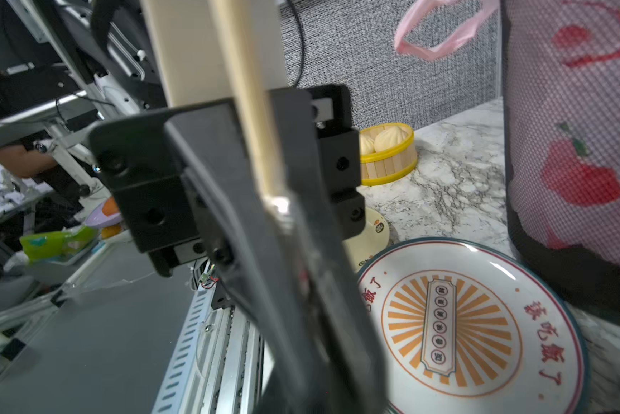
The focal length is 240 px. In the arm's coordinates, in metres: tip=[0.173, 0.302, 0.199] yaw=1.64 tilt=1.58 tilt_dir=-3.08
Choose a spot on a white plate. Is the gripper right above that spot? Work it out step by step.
White plate: at (478, 332)
Spot straight below the gripper: below the image
Gap right in the image ≈ 0.115 m
Gap up in the image ≈ 0.092 m
Image right, in the arm's axes = (cos(yaw), sin(yaw)) = (cos(1.64), sin(1.64)) = (-0.069, 0.998)
Image up, in the arm's axes = (-sin(yaw), cos(yaw)) = (-0.998, -0.069)
Move = gap right × image right + gap up × image up = 0.115 × (-0.069, 0.998) + 0.092 × (-0.998, -0.069) = (-0.100, 0.108) m
Target = tip + move = (0.173, 0.302) + (-0.100, 0.108) = (0.073, 0.410) m
Distance to move = √((-0.100)² + 0.108²) = 0.147 m
Lined up (within 0.02 m)? 0.147 ≥ 0.02, so no
